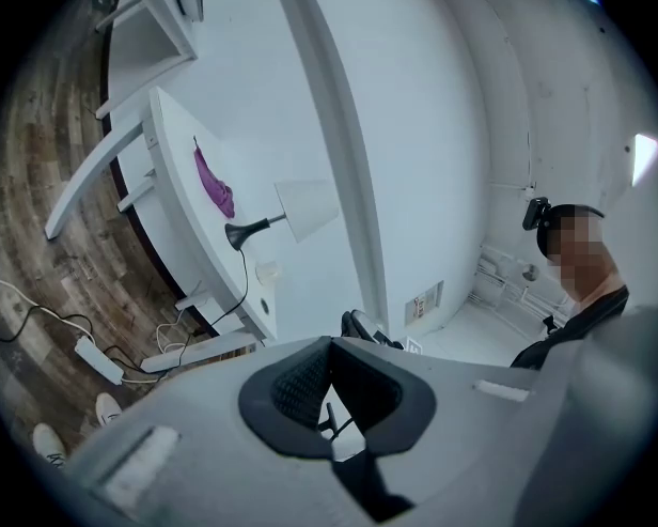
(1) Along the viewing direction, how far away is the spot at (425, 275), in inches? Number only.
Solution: 53.0
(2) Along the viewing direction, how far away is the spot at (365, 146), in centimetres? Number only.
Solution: 73.4
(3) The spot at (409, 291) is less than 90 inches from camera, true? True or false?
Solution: true
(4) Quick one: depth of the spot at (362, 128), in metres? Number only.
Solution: 0.686
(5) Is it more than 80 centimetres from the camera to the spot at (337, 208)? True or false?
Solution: false
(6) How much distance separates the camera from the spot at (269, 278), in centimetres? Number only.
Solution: 60.6
